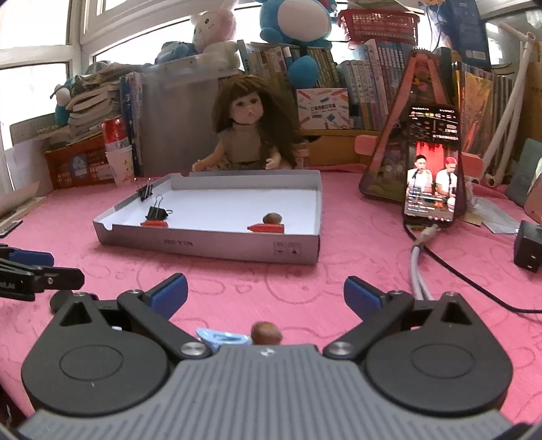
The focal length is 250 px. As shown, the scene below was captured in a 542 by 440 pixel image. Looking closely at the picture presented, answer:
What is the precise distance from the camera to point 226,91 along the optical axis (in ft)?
1.444

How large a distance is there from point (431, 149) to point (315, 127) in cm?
30.5

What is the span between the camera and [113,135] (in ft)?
1.682

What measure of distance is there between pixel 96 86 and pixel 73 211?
37.4 centimetres

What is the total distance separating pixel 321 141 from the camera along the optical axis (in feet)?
1.774

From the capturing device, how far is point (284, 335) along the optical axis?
17.1 centimetres

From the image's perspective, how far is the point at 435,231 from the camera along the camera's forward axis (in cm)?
26.3

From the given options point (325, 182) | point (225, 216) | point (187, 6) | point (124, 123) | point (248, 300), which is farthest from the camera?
point (187, 6)

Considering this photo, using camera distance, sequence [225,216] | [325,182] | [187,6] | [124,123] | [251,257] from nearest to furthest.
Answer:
[251,257] < [225,216] < [325,182] < [124,123] < [187,6]

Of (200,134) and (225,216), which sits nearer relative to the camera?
(225,216)

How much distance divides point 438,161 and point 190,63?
58.1 centimetres

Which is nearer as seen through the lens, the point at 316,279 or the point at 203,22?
the point at 316,279

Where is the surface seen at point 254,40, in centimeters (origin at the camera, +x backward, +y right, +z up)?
(-53.1, -3.3, 44.6)

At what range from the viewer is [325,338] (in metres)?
0.165

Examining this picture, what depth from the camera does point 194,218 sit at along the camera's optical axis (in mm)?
361

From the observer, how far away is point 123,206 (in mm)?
356

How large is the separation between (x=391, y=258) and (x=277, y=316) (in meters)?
0.139

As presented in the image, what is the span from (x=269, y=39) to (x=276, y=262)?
0.544m

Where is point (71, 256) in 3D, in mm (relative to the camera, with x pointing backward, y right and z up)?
(-273, -275, -58)

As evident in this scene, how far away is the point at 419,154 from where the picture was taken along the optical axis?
0.945 ft

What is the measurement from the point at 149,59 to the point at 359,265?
2.510 feet

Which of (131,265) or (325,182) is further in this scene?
(325,182)

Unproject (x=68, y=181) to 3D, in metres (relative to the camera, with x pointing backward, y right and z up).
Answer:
(-0.654, -0.672, 0.116)
